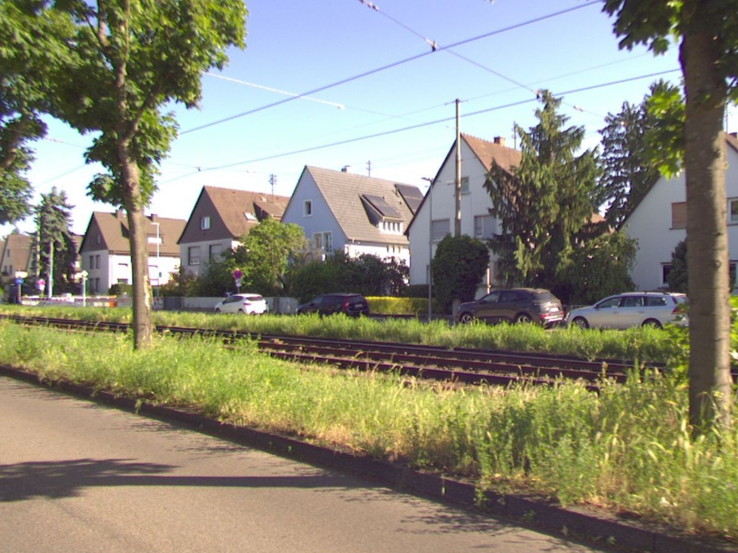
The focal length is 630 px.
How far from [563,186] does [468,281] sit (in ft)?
21.0

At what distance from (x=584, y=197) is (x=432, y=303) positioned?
9850 millimetres

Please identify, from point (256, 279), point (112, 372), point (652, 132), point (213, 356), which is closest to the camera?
point (652, 132)

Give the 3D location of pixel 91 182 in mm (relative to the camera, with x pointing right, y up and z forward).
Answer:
(-4796, 1591, 11780)

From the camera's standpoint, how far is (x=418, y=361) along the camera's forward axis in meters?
13.8

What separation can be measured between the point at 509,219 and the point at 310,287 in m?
15.2

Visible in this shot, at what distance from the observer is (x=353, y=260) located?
1875 inches

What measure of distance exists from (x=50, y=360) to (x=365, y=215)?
3909 cm

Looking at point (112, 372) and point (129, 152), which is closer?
point (112, 372)

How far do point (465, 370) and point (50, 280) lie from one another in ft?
259

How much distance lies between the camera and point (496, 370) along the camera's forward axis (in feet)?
40.3

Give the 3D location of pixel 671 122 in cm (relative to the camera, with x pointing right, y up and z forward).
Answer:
(245, 122, 485)

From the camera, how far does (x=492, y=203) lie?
37.0 metres

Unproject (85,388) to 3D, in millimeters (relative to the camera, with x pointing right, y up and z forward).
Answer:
(-4085, -1591, 9822)

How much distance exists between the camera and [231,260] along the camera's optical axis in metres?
53.8

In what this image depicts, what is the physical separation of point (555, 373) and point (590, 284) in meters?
15.5

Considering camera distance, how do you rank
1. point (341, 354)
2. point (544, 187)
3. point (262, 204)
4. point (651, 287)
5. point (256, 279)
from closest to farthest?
point (341, 354) < point (544, 187) < point (651, 287) < point (256, 279) < point (262, 204)

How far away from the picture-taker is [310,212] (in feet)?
165

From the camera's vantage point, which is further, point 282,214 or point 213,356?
point 282,214

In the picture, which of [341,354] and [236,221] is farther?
[236,221]

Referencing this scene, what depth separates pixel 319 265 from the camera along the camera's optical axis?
42.3 metres

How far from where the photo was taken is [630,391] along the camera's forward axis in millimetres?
9790

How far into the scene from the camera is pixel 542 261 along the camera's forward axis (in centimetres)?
2808
